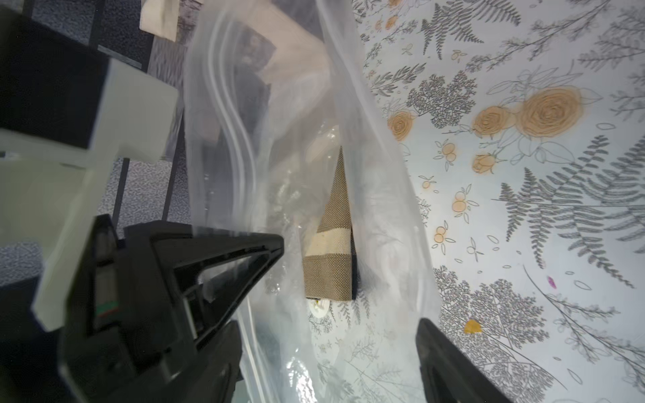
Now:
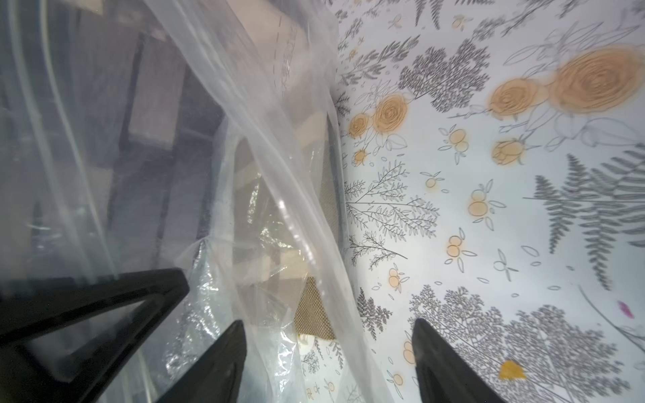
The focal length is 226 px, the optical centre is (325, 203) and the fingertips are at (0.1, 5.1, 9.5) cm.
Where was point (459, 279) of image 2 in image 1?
[441, 260]
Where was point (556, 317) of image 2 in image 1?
[506, 287]
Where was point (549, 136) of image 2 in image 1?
[513, 153]
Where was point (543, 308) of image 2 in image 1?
[498, 281]
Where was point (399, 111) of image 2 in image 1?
[405, 125]
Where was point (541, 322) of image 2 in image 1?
[495, 291]
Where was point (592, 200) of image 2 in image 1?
[537, 203]
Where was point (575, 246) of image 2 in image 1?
[523, 236]
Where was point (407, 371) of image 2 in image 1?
[399, 330]
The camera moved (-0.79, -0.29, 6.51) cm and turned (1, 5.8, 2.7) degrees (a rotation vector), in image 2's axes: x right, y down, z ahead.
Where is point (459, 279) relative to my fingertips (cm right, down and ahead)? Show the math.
In image 1: (441, 260)
Lens distortion: small
Corrected for the turn = (441, 260) rotated by (-1, -5.8, -2.7) degrees = (416, 257)
Parallax in x = 416 − 459 = -43 px
Pixels from centre = 416 − 325 = 91 px
Depth = (focal length × move right − pixels from centre × move ahead) ÷ parallax = (226 × (-0.79) − 91 × 6.51) ÷ (-43) = (-178.54 − 592.41) ÷ (-43) = -770.95 ÷ (-43) = 17.9 cm
Right of the camera ≈ 10.6 cm
Down from the camera ≈ 5.6 cm
Offset = (right, down, depth) − fingertips = (10.6, 5.6, 17.9) − (0.1, 5.1, 9.5) = (10.5, 0.5, 8.4) cm
If I closed now, would that point be between the fingertips? no
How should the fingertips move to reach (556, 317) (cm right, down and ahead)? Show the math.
In image 1: (506, 287)
Lens distortion: small
Corrected for the turn = (506, 287) rotated by (-1, -5.8, -2.7) degrees = (476, 278)
Parallax in x = 476 − 556 = -80 px
Pixels from centre = 476 − 325 = 151 px
Depth = (focal length × move right − pixels from centre × move ahead) ÷ parallax = (226 × (-0.79) − 151 × 6.51) ÷ (-80) = (-178.54 − 983.01) ÷ (-80) = -1161.55 ÷ (-80) = 14.5 cm
Right of the camera ≈ 14.9 cm
Down from the camera ≈ 6.8 cm
Offset = (right, down, depth) − fingertips = (14.9, 6.8, 14.5) − (0.1, 5.1, 9.5) = (14.8, 1.7, 5.0) cm
If I closed now, would that point be between the fingertips? no
